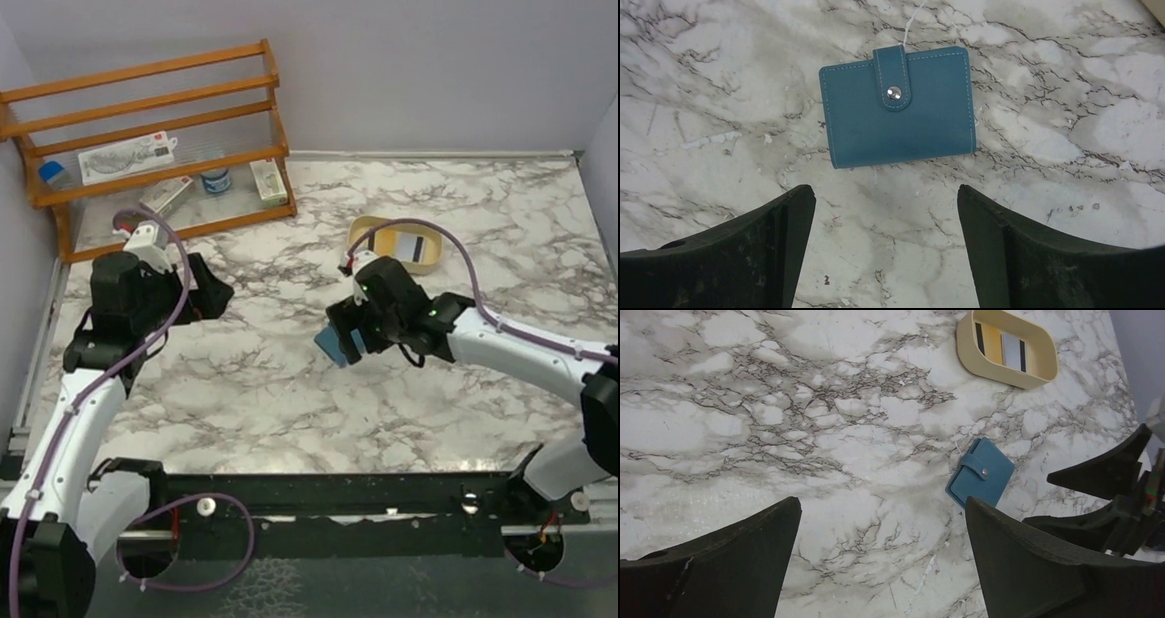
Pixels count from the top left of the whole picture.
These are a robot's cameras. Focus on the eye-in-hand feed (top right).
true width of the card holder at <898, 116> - 4.1in
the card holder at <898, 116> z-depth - 7.7in
